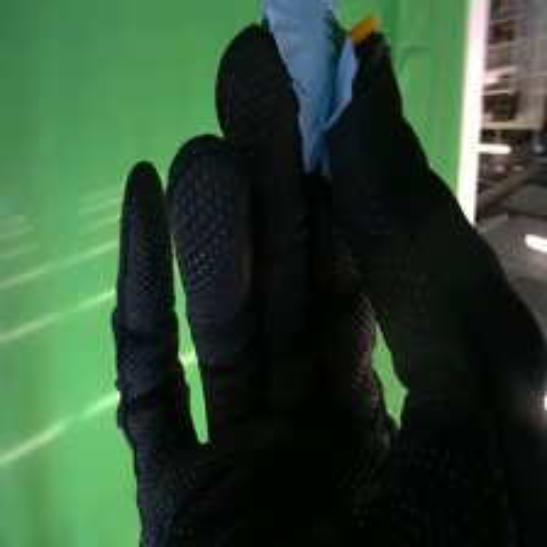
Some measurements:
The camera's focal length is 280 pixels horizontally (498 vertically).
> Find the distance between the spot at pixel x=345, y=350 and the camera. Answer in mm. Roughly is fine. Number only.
96
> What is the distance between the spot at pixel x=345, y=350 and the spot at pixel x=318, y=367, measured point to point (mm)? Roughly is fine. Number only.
10
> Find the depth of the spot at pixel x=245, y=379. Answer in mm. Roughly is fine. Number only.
92
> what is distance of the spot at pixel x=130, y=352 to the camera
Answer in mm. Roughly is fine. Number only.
109
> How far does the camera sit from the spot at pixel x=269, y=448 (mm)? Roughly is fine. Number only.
88
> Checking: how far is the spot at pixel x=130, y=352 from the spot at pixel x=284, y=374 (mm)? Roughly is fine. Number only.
63
